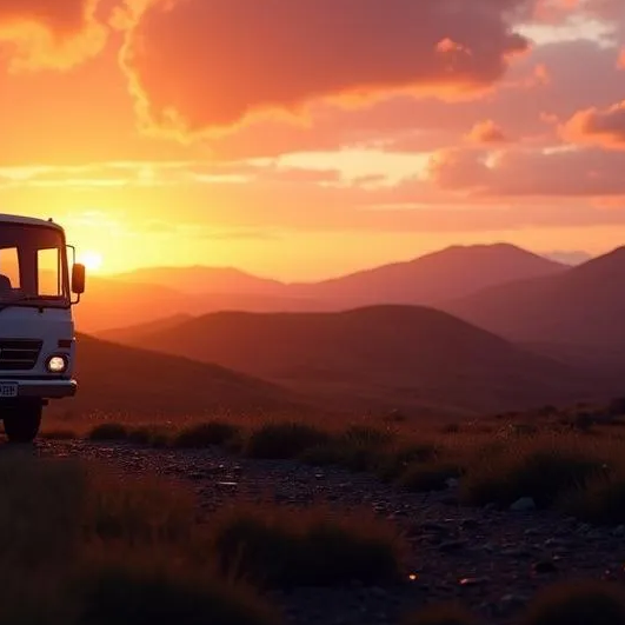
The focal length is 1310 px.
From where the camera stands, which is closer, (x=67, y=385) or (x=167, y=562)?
(x=167, y=562)

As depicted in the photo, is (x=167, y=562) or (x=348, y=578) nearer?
(x=167, y=562)

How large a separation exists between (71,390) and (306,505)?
6.69 metres

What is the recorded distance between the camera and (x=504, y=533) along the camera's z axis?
10958mm

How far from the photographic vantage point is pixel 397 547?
901 centimetres

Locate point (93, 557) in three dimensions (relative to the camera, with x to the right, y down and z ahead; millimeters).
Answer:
(-1191, 1329, 7168)

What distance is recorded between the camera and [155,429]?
71.6 ft

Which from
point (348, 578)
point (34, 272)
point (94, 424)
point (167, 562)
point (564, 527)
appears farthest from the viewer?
point (94, 424)

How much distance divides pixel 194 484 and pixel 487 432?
29.2 feet

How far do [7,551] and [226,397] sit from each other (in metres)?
71.9

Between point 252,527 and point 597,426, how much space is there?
2834cm

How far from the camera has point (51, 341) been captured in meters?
18.1

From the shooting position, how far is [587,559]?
385 inches

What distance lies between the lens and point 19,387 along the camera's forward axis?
17.7m

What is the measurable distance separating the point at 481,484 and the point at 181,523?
4706 mm

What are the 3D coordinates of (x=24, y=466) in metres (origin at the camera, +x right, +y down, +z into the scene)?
(-2.46, 1.31, 11.19)

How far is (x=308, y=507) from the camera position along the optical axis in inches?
477

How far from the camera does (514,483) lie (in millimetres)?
12751

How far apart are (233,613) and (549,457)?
6942 mm

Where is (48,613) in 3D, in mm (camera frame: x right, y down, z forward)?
(-1123, 1281, 5622)

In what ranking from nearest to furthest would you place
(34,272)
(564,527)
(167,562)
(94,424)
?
(167,562) → (564,527) → (34,272) → (94,424)

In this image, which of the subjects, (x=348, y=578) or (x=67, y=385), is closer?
(x=348, y=578)

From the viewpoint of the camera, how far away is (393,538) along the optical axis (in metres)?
9.08
